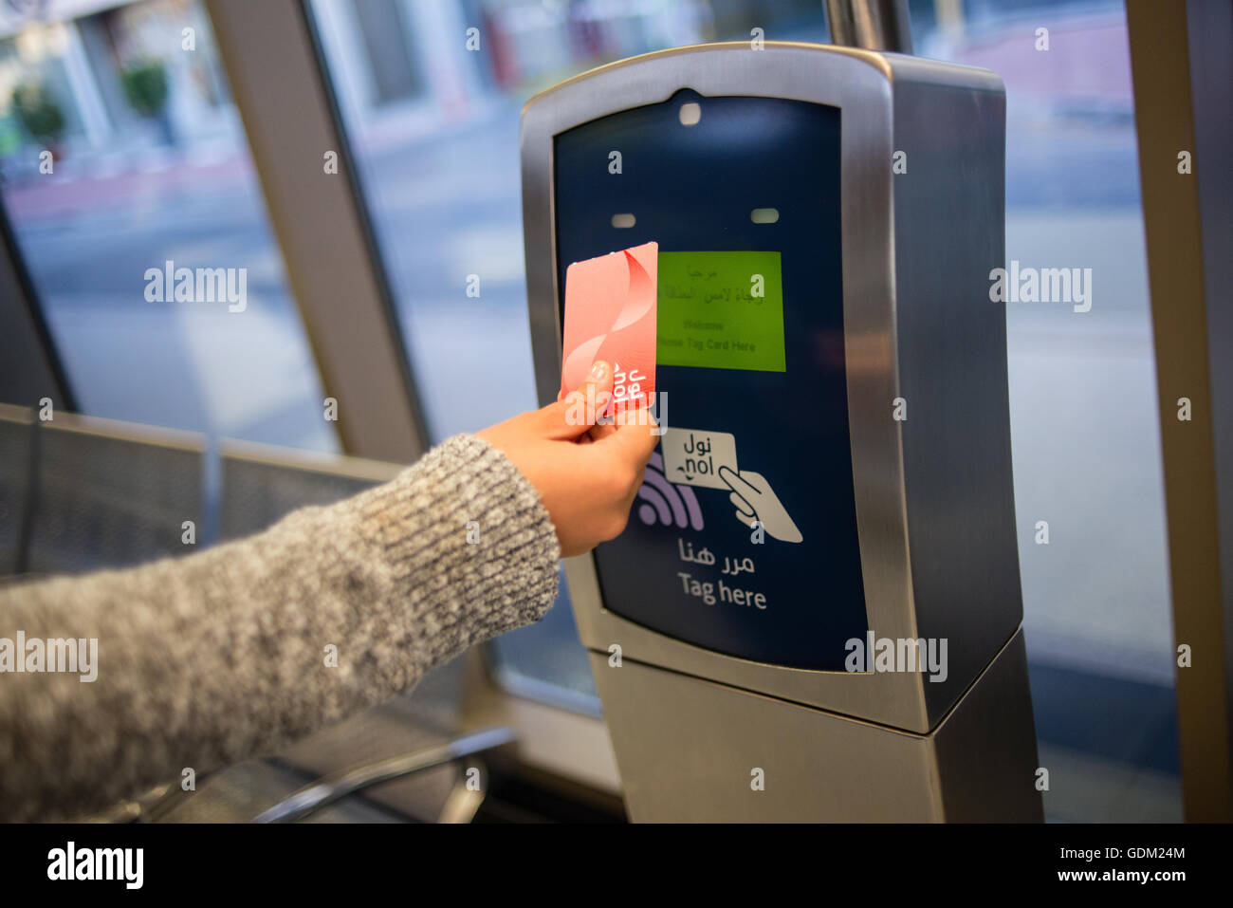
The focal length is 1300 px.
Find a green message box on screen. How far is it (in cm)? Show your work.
Location: (720, 310)
Edge pixels: (658, 294), (782, 327)
Apparent span = √((782 - 658)² + (327 - 294)²) = 128 px
Physical span ≈ 7.3 cm
Depth = focal length · physical span / apparent span = 1300 · 7.3 / 128 = 74.1 cm
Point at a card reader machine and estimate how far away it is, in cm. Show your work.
Location: (800, 431)
Edge pixels: (756, 48), (849, 820)
Apparent span = √((849 - 756)² + (820 - 48)²) = 778 px
Physical span ≈ 44.8 cm
Depth = focal length · physical span / apparent span = 1300 · 44.8 / 778 = 74.9 cm
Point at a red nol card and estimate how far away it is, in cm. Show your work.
Location: (613, 323)
Edge pixels: (613, 401), (616, 251)
Apparent span = √((616 - 613)² + (401 - 251)²) = 150 px
Physical span ≈ 8.5 cm
Depth = focal length · physical span / apparent span = 1300 · 8.5 / 150 = 73.7 cm
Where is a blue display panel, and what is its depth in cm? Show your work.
Location: (716, 406)
Edge pixels: (697, 95), (771, 662)
Apparent span = √((771 - 697)² + (662 - 95)²) = 572 px
Physical span ≈ 33.3 cm
Depth = focal length · physical span / apparent span = 1300 · 33.3 / 572 = 75.7 cm
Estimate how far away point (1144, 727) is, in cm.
112.0
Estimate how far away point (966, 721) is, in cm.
77.5
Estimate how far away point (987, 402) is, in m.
0.764
